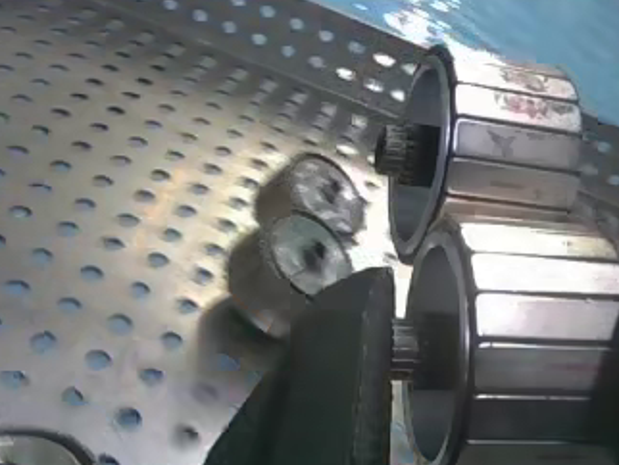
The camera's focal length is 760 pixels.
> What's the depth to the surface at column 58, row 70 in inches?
Around 12.0in.
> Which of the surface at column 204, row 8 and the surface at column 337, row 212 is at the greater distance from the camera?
The surface at column 204, row 8.
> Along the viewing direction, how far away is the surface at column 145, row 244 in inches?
Around 9.6in.
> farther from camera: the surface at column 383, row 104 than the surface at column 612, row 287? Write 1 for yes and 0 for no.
1
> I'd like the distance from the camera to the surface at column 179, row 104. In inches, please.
Around 12.2in.
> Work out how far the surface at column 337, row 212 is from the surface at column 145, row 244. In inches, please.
Around 2.4in.
